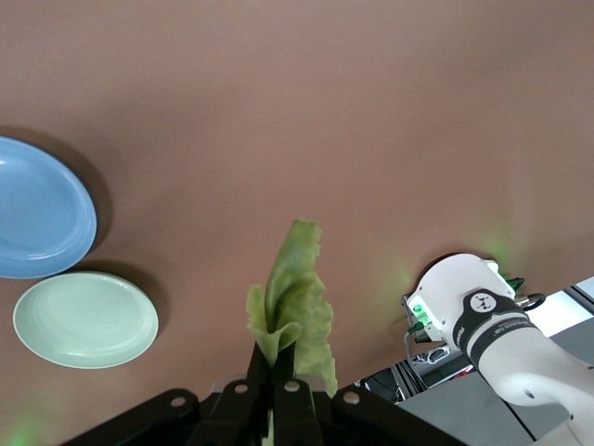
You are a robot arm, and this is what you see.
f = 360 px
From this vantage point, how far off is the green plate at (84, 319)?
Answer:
55.8 cm
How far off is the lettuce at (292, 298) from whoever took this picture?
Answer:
15.3 cm
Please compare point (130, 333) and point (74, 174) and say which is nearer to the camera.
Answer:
point (74, 174)
